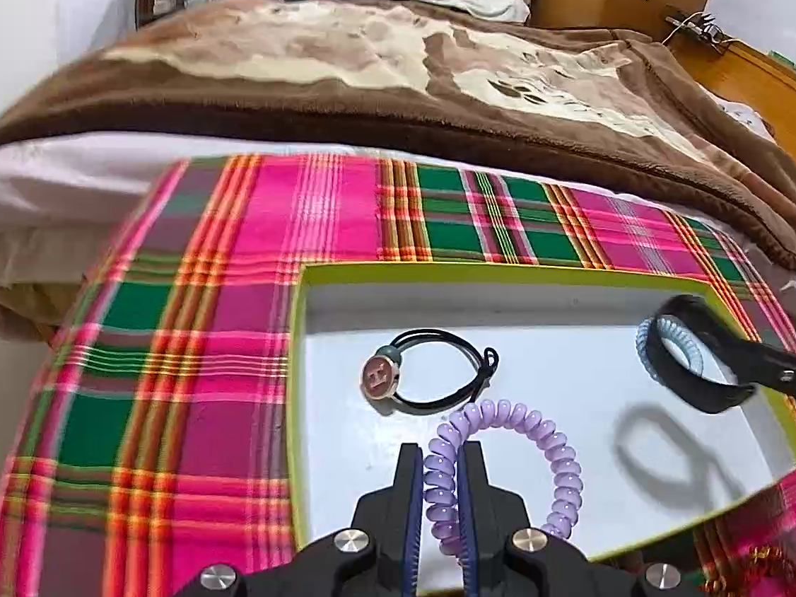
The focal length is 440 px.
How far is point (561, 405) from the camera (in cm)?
21.5
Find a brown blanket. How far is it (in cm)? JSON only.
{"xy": [611, 135], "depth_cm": 66.3}
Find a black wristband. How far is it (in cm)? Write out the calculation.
Pixel: (382, 368)
Edge pixels: (373, 355), (484, 385)
Span in pixels = √((484 − 373)² + (385 − 355)²) = 115 px
Real span ≈ 5.5 cm
Distance from the camera = focal length × real span / span in pixels = 440 × 5.5 / 115 = 21.0 cm
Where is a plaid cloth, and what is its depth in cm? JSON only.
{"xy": [147, 467], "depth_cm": 15.0}
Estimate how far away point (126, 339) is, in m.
0.18
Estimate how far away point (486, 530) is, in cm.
8.5
